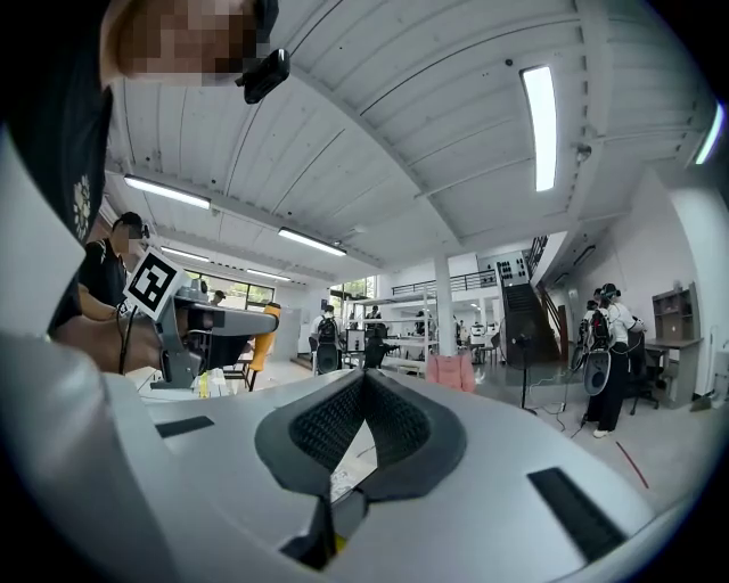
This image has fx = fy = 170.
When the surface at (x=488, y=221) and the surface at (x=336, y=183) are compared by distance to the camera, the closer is the surface at (x=336, y=183).
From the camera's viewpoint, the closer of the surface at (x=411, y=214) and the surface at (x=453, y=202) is the surface at (x=453, y=202).
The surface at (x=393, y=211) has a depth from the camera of 2.4 meters.
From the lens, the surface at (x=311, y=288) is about 6.4 meters away.
